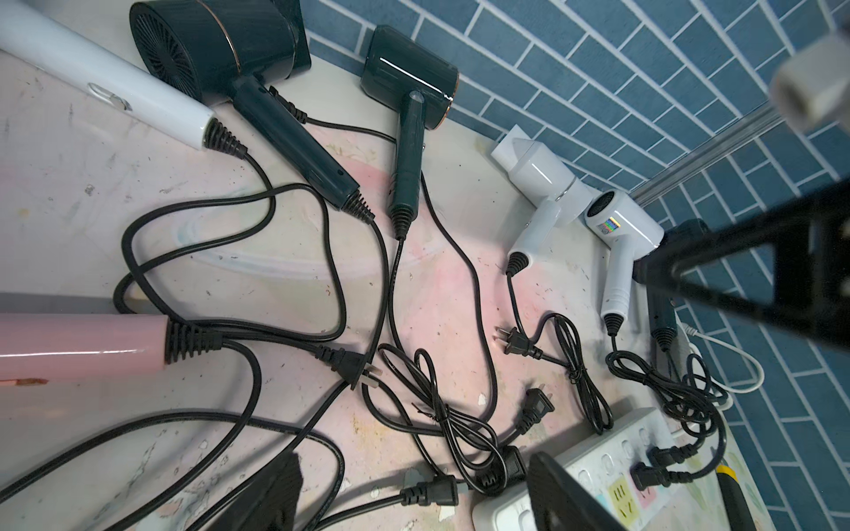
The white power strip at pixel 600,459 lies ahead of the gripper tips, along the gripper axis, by 4.9 in.
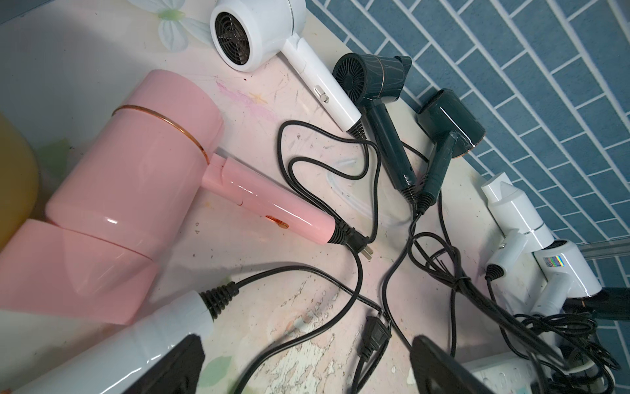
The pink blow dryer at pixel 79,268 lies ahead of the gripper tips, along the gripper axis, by 1.2 in.
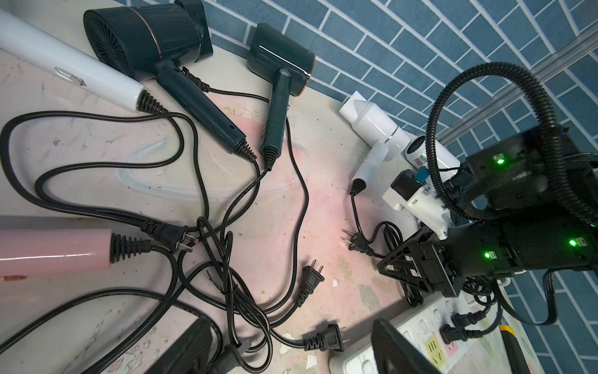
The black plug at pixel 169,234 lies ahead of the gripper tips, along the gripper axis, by 4.2 in.
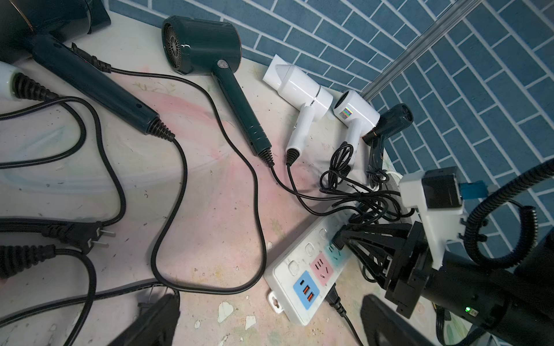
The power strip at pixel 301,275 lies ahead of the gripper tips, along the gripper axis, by 4.7 in.
